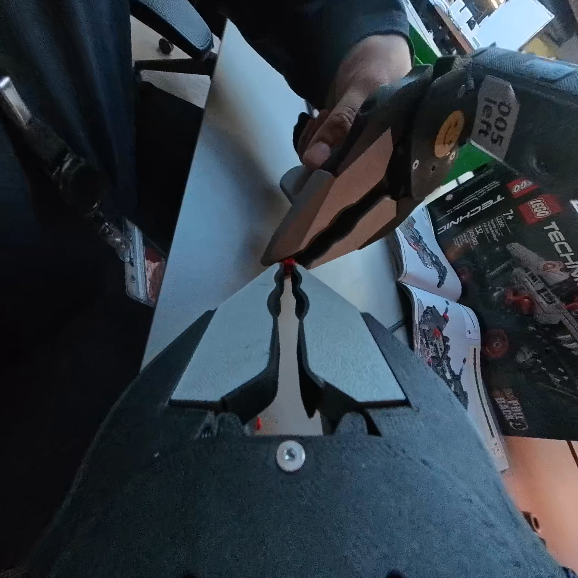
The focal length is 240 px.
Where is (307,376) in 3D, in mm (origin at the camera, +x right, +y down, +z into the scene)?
(5, 26, 72)

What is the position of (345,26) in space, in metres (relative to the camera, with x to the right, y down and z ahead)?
(0.039, -0.182, 0.168)

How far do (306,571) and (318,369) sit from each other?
1.61 inches

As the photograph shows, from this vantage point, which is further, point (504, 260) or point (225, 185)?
point (504, 260)

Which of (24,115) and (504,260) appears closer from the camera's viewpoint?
(24,115)

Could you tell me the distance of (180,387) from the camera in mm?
67

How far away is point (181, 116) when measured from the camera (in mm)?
297

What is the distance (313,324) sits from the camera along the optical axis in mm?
90

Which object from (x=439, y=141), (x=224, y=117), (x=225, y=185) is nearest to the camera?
(x=439, y=141)

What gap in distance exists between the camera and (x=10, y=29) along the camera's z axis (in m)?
0.108

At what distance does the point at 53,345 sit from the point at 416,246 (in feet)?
1.207

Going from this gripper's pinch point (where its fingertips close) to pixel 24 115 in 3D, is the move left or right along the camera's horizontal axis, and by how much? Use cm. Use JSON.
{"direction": "left", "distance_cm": 13.4}

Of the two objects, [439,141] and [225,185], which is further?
[225,185]

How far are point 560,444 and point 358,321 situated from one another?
0.497 meters

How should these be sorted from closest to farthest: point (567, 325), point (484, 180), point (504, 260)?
point (567, 325)
point (504, 260)
point (484, 180)

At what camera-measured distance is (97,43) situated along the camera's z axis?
0.472 ft

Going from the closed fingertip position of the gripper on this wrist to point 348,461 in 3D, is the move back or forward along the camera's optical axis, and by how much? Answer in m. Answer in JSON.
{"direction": "back", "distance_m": 0.104}

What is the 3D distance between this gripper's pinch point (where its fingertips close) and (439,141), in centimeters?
12.4

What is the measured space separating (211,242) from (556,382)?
0.362 metres

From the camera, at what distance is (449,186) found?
54.0cm

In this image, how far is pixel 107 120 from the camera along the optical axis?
0.169 metres

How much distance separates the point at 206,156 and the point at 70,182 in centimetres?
9.4

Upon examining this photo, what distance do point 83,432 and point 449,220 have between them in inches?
19.52

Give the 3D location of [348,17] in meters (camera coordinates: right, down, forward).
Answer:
(0.041, -0.186, 0.167)

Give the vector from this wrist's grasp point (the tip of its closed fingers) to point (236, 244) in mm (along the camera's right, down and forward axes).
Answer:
(-39, -19, 29)

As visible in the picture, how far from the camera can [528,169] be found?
133 millimetres

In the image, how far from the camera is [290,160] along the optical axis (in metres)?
0.260
